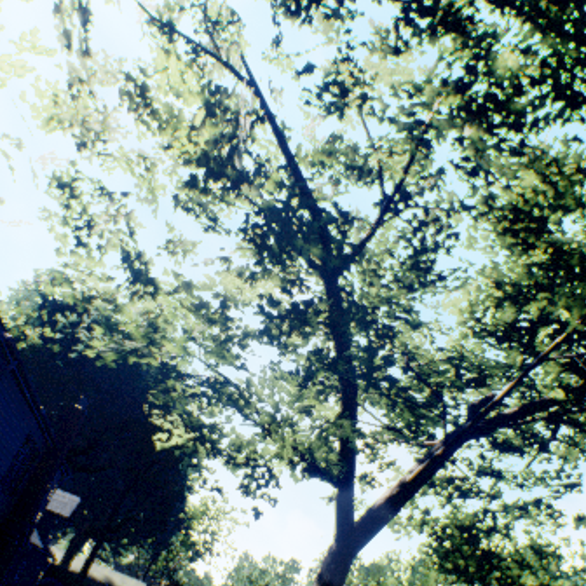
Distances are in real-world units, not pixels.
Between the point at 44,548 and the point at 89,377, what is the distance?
25266 mm

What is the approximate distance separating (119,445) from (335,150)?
55.7 m

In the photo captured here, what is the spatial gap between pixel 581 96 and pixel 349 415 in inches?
216

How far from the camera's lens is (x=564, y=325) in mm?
9691

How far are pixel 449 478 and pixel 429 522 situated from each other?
41.7 metres

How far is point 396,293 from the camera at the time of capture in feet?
30.8

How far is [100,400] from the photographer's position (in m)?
50.7

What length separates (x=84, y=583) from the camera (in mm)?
42853

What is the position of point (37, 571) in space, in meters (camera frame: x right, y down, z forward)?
(-14.72, 16.00, 29.29)

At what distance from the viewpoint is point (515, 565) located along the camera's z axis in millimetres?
46353

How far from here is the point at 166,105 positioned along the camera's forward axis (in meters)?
5.47

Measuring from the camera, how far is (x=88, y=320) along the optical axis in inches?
2187

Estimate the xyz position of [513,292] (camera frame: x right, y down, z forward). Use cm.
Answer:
(369, 7, 970)

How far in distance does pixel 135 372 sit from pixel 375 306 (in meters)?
49.0

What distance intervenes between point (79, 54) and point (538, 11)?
5.74m

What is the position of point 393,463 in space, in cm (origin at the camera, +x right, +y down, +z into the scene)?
(251, 432, 1361)

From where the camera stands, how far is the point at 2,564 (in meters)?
18.5

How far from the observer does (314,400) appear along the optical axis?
952 cm
